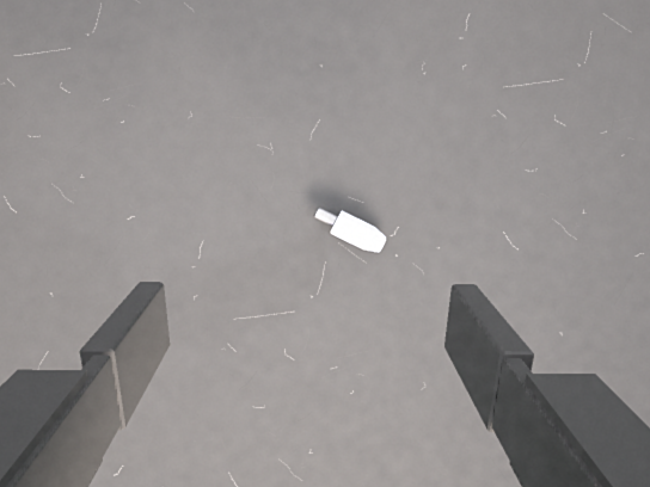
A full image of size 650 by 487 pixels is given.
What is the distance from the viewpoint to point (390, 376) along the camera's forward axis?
0.216 meters

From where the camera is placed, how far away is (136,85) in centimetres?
22.0

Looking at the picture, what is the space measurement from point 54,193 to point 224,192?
0.086m

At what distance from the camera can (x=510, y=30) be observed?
0.224m

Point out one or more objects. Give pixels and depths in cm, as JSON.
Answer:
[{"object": "plug", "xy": [353, 229], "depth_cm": 20.6}]

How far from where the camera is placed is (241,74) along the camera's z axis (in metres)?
0.221

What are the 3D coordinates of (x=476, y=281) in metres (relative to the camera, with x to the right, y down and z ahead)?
(0.073, 0.018, 0.218)

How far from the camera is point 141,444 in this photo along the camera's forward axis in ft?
0.697

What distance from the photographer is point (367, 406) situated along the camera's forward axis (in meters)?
0.215

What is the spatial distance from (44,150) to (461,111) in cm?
21.1

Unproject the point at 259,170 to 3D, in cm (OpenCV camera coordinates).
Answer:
(-3.3, -3.7, 21.9)

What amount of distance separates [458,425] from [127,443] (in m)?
0.159

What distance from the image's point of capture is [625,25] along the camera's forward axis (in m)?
0.224

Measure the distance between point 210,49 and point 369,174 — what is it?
10.3 cm

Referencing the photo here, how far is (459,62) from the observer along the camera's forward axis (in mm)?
222
